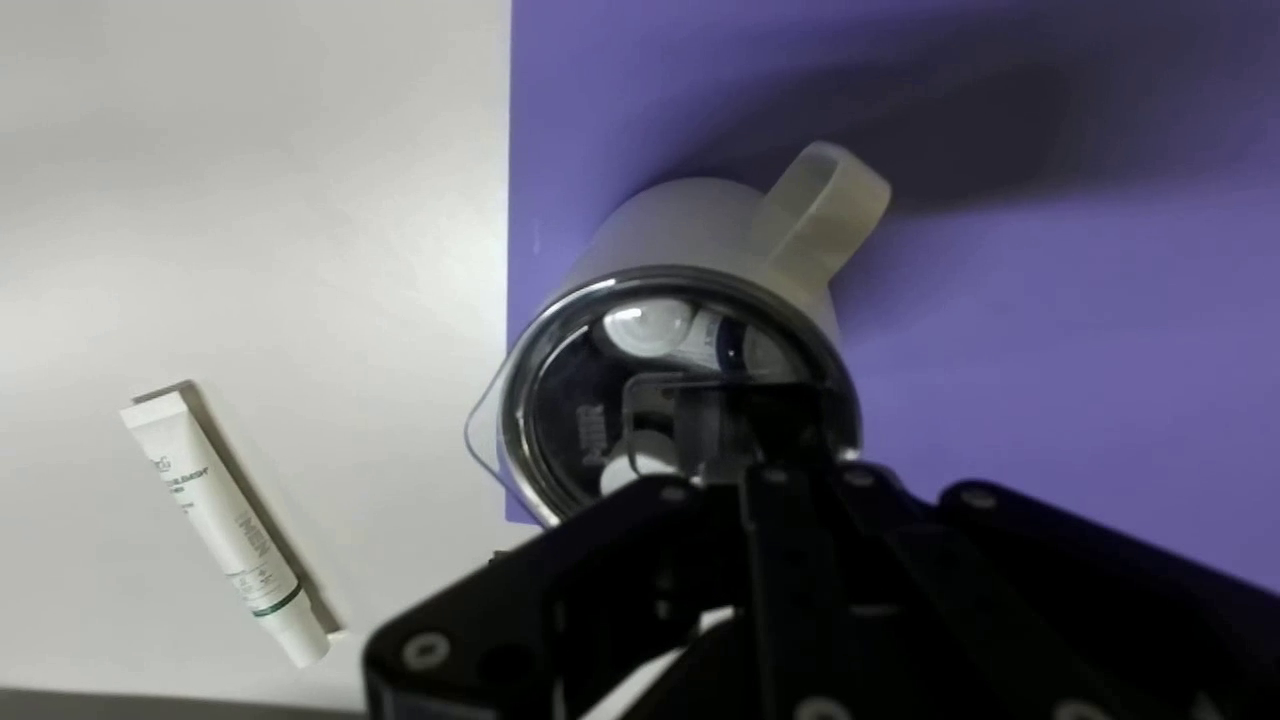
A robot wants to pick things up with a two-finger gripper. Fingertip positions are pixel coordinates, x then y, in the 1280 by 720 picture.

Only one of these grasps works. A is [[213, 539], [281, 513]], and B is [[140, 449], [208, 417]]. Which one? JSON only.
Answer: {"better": "A", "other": "off_balance"}

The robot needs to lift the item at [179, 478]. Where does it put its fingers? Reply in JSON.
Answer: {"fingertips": [[196, 546], [316, 533]]}

